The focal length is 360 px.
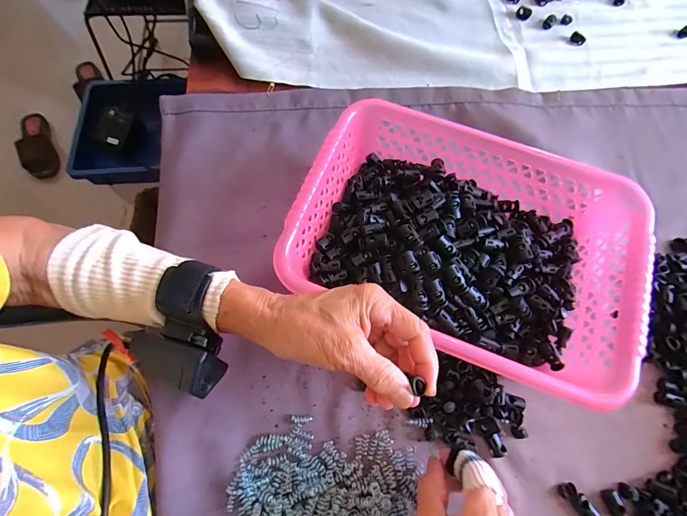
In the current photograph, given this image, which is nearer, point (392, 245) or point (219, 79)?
point (392, 245)

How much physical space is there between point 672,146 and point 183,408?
2.098ft

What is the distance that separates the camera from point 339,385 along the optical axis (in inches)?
13.50

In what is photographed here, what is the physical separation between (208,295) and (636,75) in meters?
0.62

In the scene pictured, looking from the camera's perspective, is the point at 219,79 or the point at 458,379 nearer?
the point at 458,379

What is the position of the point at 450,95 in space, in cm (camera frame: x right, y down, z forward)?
(13.6, -20.7, 45.5)

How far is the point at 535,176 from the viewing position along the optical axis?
0.36m

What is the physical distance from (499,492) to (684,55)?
637 millimetres

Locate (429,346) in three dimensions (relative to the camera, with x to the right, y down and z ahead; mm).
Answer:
(56, 57, 233)

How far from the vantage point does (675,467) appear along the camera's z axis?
321 mm

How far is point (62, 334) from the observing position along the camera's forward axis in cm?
39.6

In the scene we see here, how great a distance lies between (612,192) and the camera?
1.143 feet

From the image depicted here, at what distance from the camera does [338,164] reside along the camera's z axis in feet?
1.20

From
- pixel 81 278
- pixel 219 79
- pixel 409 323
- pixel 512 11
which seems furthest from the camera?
pixel 512 11

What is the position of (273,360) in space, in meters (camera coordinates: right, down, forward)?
(-0.069, 0.100, 0.349)

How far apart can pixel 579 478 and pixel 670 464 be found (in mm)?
85

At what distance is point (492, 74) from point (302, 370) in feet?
1.44

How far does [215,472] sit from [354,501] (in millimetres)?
122

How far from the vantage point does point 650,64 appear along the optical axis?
0.50 metres

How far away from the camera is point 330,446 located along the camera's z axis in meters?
0.32

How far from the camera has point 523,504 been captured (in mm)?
313

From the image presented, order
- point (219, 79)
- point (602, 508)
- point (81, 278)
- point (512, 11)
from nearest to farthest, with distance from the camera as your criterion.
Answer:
point (81, 278)
point (602, 508)
point (219, 79)
point (512, 11)

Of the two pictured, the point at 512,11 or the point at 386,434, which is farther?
the point at 512,11
